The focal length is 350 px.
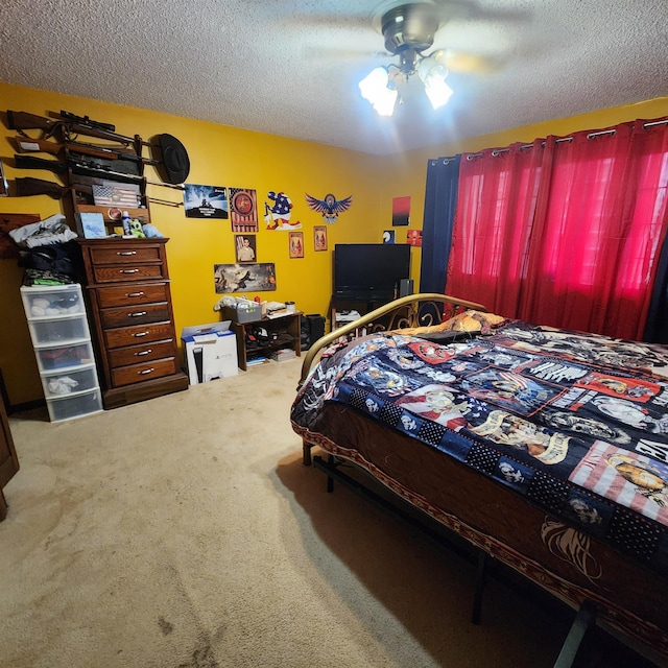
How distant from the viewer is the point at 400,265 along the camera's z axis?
13.0 ft

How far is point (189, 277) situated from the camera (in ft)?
11.0

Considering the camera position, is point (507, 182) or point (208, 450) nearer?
point (208, 450)

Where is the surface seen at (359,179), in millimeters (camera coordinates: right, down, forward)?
(308, -1870, 4234)

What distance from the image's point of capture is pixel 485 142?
334cm

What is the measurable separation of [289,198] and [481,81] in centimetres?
210

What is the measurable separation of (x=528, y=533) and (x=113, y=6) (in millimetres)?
2530

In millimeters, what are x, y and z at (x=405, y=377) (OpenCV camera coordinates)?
(319, 193, 1565)

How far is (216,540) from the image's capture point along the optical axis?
1.58m

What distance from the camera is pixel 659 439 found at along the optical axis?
109cm

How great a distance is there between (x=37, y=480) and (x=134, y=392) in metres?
0.94

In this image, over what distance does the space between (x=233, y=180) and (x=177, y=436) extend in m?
2.40

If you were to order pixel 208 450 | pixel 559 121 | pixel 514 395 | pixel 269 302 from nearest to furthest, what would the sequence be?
pixel 514 395 < pixel 208 450 < pixel 559 121 < pixel 269 302

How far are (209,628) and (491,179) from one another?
3645mm

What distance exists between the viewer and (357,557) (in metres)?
1.48

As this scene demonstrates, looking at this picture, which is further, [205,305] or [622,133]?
[205,305]

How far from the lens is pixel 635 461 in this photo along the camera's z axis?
3.17 ft

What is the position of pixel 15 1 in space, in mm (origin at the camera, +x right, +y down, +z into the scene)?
(-1335, -1392, 1470)

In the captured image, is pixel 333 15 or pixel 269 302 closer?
pixel 333 15

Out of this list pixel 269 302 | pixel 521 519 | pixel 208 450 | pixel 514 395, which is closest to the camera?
pixel 521 519

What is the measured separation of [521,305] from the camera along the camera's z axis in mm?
3191

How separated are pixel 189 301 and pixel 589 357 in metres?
3.17

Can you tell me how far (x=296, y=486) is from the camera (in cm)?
192
